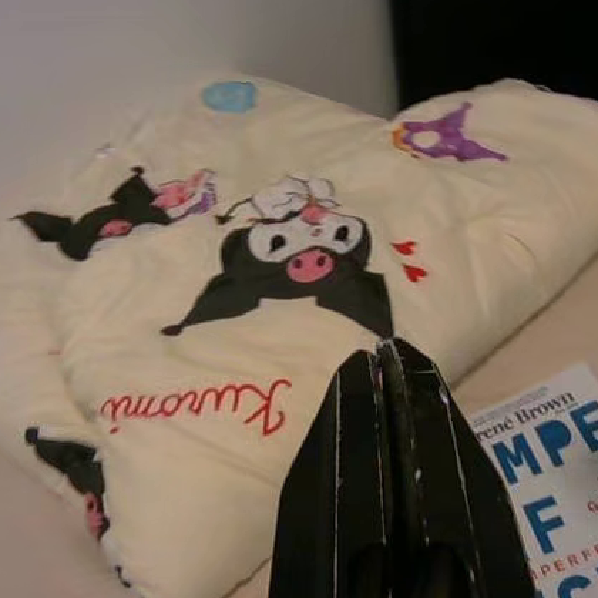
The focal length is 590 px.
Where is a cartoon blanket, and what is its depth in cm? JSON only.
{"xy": [145, 332], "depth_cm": 54.8}
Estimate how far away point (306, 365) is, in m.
0.494
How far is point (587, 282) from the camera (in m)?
0.668
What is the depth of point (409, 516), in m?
0.073
